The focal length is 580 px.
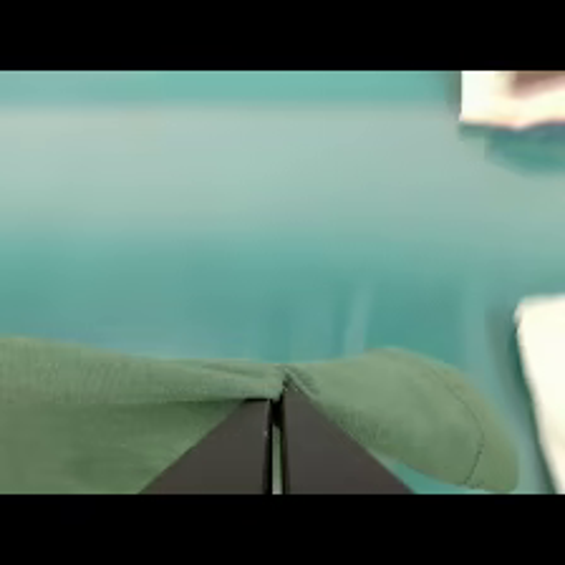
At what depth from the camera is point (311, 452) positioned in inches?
4.84

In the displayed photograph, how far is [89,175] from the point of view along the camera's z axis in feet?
2.03

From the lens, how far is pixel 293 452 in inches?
4.86

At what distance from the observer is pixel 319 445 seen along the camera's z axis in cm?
12.5

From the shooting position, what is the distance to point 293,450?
0.12m

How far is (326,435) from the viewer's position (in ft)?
0.43

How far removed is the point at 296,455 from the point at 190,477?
1.01 inches

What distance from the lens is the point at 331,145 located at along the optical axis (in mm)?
633

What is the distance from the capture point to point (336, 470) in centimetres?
11.3

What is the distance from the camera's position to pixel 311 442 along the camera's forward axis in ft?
0.42

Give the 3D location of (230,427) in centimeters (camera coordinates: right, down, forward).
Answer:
(-0.3, 2.7, 13.6)

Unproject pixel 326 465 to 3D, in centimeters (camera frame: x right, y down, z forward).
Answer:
(1.6, 3.0, 11.6)

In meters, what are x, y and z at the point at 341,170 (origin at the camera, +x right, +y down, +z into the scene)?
(0.104, -0.154, 0.620)
